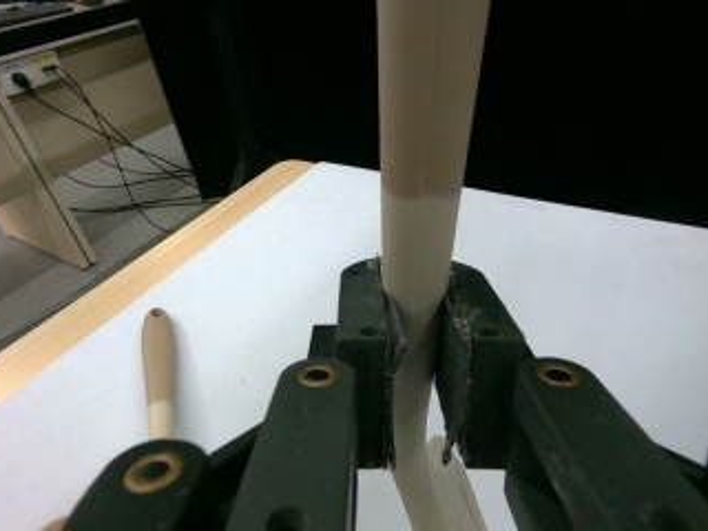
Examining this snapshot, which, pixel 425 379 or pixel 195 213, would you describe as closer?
pixel 425 379

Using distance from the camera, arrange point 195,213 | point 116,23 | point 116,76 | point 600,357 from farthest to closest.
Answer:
point 195,213
point 116,76
point 116,23
point 600,357

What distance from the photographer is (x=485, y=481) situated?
273 millimetres

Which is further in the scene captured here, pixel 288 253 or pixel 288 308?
pixel 288 253

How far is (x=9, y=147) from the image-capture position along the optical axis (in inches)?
56.45

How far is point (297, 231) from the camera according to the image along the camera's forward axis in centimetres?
50.5

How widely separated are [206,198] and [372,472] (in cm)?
153.8

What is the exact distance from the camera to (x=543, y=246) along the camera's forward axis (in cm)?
43.2

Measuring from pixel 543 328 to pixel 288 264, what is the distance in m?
0.236

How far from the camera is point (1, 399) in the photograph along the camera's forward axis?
39.7cm

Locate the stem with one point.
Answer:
[414, 237]

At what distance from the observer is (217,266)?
1.552 feet

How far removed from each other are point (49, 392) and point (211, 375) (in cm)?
12.5

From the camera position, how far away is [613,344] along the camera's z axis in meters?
0.337

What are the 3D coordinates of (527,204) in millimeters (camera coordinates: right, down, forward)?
(179, -63, 488)

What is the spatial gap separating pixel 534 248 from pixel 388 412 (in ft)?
1.277

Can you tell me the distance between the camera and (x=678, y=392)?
0.301 m

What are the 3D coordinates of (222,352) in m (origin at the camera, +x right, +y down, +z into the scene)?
(-0.103, 0.069, 0.381)
